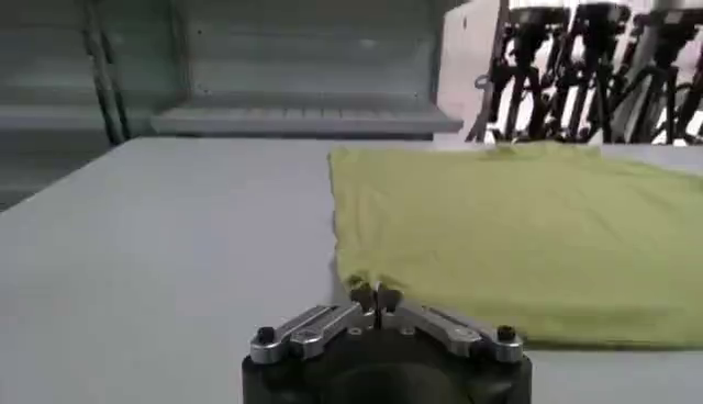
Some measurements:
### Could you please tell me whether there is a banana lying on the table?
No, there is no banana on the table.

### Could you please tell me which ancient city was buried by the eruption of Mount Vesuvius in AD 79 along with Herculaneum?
Pompeii was buried along with Herculaneum in AD 79.

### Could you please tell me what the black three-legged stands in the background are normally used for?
Holding cameras steady

### Tell me the distance from the camera to the surface at (x=179, y=215).
0.365 meters

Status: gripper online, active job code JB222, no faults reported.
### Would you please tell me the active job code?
The active job code is JB222.

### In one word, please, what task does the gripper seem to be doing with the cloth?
Folding

